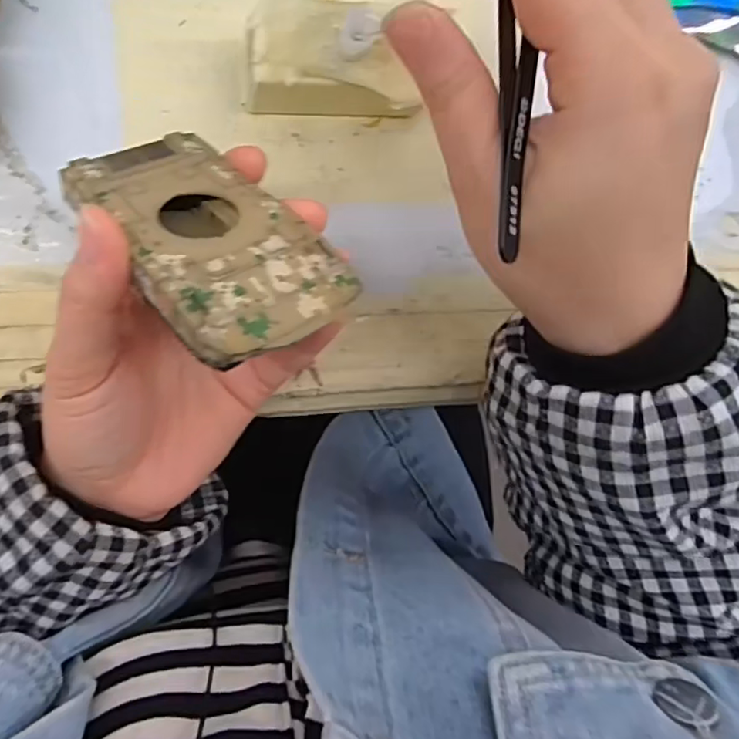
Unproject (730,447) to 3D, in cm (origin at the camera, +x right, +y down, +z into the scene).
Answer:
(10.3, 2.0, 19.7)

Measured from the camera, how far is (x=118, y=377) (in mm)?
176

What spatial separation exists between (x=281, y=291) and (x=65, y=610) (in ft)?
0.481

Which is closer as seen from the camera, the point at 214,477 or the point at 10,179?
the point at 10,179

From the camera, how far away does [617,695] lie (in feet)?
0.695

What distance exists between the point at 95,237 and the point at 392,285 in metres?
0.145

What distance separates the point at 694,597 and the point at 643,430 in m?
0.105

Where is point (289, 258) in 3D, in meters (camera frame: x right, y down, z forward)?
(-0.023, -0.032, 0.159)

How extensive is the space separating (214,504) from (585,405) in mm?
150

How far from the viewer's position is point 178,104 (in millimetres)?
229

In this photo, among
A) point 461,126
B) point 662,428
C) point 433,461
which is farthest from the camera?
point 433,461

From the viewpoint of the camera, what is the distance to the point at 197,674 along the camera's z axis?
0.209m

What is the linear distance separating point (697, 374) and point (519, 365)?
0.167 feet

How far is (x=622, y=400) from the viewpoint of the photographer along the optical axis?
197mm

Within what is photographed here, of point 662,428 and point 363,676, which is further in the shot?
point 363,676

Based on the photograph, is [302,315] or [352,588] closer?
[302,315]

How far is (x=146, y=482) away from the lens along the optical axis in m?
0.206

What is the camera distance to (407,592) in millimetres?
262

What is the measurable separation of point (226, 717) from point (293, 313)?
0.449 ft

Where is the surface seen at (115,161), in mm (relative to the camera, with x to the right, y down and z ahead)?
(-83, -68, 173)

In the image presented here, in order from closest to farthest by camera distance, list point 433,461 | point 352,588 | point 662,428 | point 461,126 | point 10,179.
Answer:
point 461,126 < point 662,428 < point 10,179 < point 352,588 < point 433,461

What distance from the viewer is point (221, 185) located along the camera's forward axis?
6.89 inches

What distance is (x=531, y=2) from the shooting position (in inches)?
6.03
